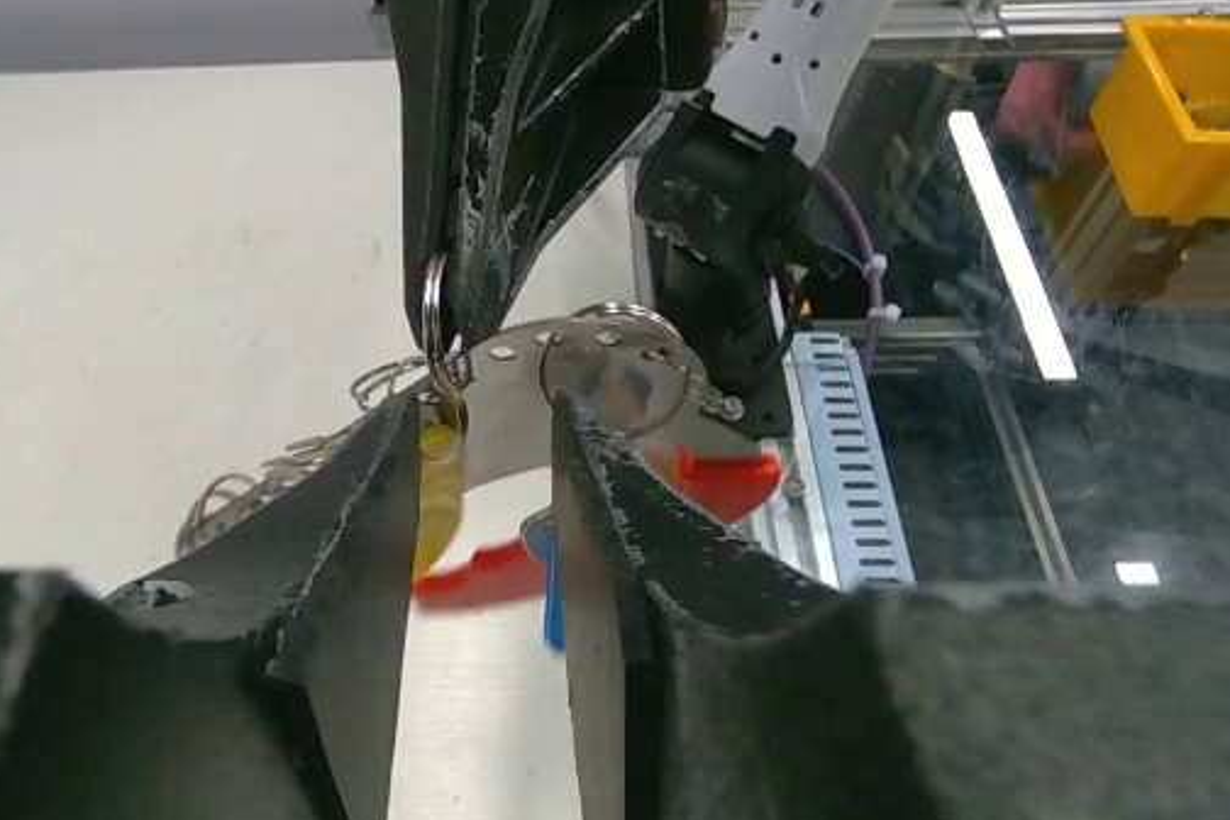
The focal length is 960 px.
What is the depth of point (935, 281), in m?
0.600
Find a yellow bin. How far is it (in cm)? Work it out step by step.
Position in the image: (1179, 115)
Endpoints: (1181, 20), (1181, 223)
Apparent span = 223 - 20 = 203 px
Real span ≈ 13.2 cm
Depth = focal length * real span / apparent span = 960 * 13.2 / 203 = 62.4 cm
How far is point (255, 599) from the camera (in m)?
0.072
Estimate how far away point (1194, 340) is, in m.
0.564
